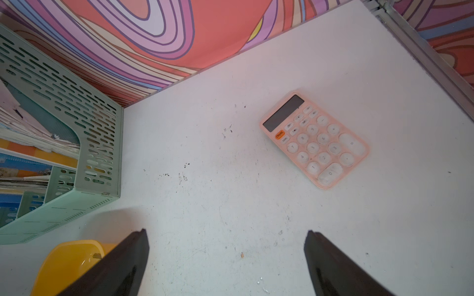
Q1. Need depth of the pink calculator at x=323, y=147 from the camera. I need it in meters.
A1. around 0.248 meters

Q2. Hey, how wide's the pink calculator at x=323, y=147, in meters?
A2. around 0.090 meters

